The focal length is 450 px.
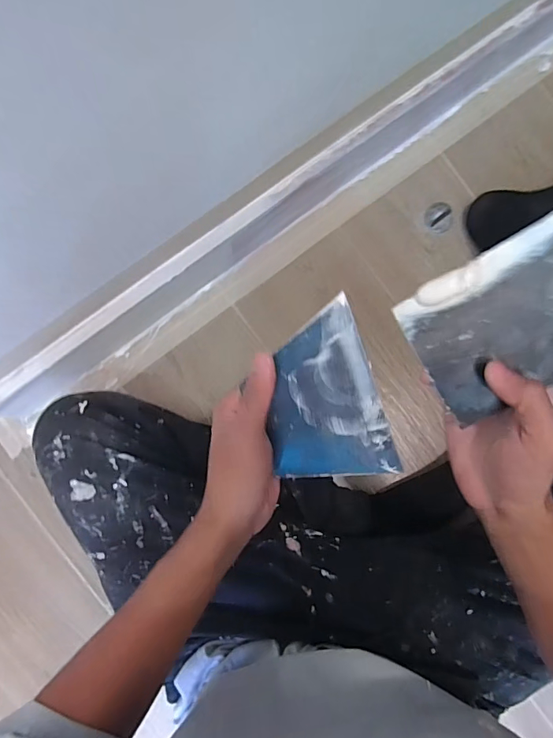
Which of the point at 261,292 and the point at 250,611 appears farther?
the point at 261,292

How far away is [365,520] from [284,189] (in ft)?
1.466

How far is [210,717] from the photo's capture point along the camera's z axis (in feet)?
1.016

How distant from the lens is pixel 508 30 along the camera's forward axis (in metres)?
0.645

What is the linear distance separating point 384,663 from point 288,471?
0.231m

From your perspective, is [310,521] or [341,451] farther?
[310,521]

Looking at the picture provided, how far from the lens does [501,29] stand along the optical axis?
64.0 centimetres

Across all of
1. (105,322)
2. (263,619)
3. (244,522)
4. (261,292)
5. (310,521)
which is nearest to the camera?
(244,522)

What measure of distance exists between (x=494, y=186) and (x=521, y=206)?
51mm

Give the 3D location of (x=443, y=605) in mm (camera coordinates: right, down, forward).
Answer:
(182, 260, 441)

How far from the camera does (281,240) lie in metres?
0.694

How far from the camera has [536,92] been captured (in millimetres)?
716

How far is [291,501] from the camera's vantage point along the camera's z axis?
0.558m

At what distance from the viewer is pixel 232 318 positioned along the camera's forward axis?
27.07 inches

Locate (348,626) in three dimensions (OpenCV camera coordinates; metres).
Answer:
(0.078, 0.278, 0.441)

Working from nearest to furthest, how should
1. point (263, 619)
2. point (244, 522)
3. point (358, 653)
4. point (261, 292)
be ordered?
point (244, 522)
point (358, 653)
point (263, 619)
point (261, 292)

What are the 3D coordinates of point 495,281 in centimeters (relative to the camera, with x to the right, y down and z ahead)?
(14.0, -5.3, 28.3)

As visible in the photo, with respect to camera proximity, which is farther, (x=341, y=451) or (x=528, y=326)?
(x=341, y=451)

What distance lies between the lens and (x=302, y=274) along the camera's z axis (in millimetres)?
697

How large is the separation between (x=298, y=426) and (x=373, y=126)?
1.573 ft

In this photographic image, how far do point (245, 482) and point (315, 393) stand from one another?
89mm

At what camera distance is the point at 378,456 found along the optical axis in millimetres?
350

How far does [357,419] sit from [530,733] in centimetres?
62.8
